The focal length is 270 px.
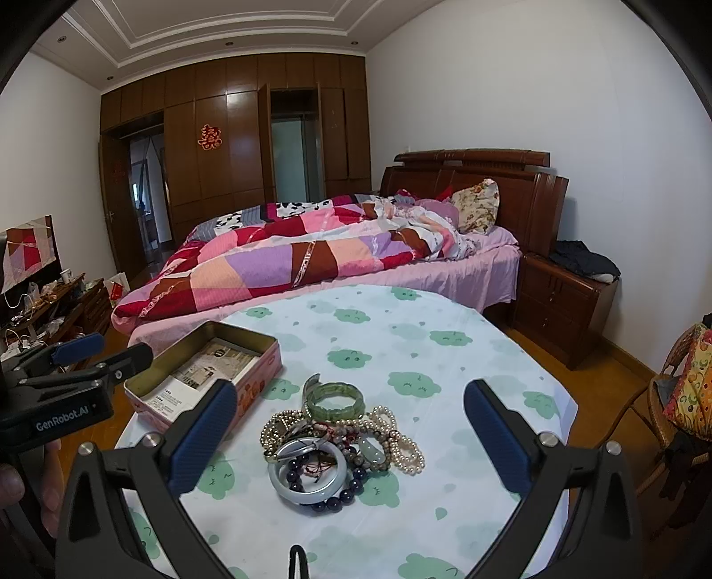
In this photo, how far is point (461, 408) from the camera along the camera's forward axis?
0.289m

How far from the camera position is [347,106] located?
288.1cm

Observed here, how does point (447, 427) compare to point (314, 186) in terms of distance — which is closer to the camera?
point (447, 427)

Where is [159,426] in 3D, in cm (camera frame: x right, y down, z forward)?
(-22.2, 14.5, 24.2)

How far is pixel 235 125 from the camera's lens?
8.293ft

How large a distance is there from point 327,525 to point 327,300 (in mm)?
428

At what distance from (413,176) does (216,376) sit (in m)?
2.475

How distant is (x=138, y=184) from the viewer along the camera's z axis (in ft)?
9.751

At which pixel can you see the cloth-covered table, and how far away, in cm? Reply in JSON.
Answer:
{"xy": [445, 339], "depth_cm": 41.6}

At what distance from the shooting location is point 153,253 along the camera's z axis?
3.470m

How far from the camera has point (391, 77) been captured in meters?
2.339

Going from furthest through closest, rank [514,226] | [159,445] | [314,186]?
[314,186]
[514,226]
[159,445]

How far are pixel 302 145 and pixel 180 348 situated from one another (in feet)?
13.376

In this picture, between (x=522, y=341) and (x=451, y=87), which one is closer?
(x=522, y=341)

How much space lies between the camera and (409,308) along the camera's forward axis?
50.5 cm

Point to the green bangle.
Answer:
(334,399)

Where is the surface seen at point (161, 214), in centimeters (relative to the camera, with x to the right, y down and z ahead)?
(-301.4, -145.3, 350.4)

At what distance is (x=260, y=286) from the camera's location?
0.943 m

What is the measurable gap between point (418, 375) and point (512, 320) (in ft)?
4.475
